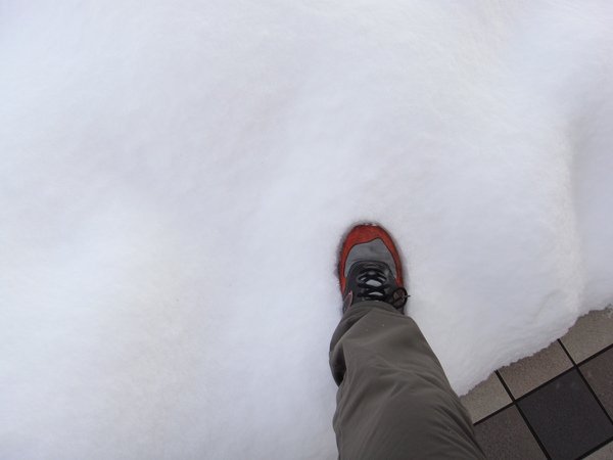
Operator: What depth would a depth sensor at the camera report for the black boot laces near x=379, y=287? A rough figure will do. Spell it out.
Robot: Eighty-seven centimetres.
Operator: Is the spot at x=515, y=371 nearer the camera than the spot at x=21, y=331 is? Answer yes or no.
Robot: No.
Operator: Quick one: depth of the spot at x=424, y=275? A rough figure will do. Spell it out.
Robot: Eighty-eight centimetres.
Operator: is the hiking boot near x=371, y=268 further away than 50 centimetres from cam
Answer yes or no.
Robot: Yes.
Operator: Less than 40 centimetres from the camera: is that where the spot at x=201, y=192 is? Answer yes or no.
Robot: No.
